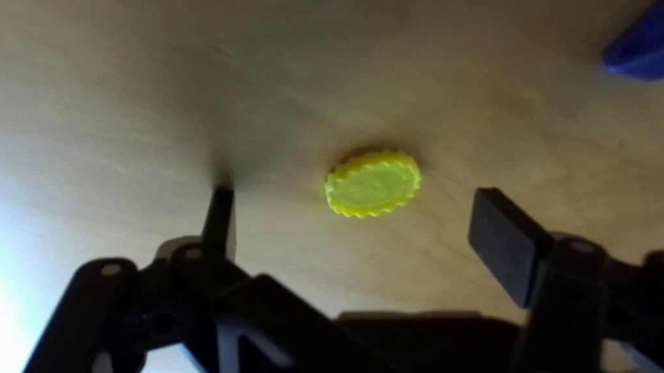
Operator: Of the two, the table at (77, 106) and the yellow disc, which one is farther back?
Robot: The yellow disc
Operator: For a two-finger grasp, how wide is the yellow disc?
Robot: Approximately 0.031 m
